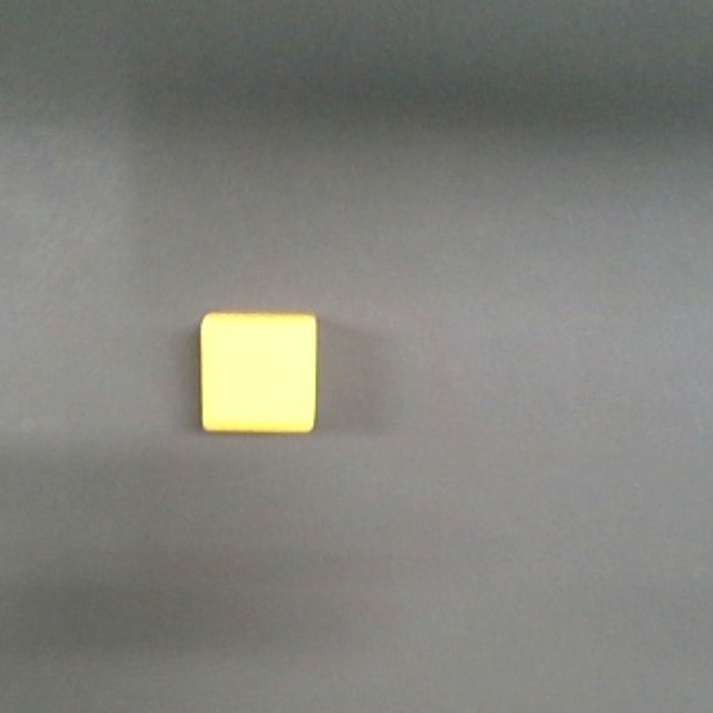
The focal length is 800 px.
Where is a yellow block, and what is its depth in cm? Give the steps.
Pixel: (257, 355)
Edges: (259, 314), (259, 431)
Apparent size = 431 − 314 = 117 px
Physical size ≈ 5.2 cm
Depth = focal length × physical size ÷ apparent size = 800 × 5.2 ÷ 117 = 35.6 cm
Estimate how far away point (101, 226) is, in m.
0.384
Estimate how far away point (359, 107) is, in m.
0.372
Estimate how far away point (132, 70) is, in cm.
36.9
